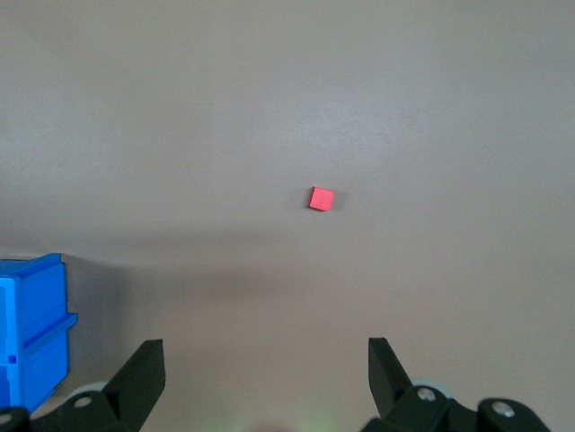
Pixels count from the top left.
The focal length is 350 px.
Question: Could you estimate how far point <333, 259> is from the camera (millimetres)? Reply in plain English.
Answer: It's 651 mm away.

Question: Figure out the depth difference between point <403, 225> and the closer point <139, 405>
Measure in millimetres. Reply in plain English.
Answer: Something like 517 mm.

Question: Compute the depth of point <495, 407> in camera coordinates. Measure in millimetres. Reply in plain English.
Answer: Roughly 96 mm.

Question: What's the range from the camera to point <313, 378> (millimetres)? Reply in plain English.
Answer: Around 682 mm.

Question: For this image, determine the depth of point <305, 345>. Measure in millimetres. Reply in plain English.
Answer: 673 mm or so.

Question: How far is point <435, 165> from where the picture was taken (millimetres)? Reply in plain English.
Answer: Roughly 627 mm.

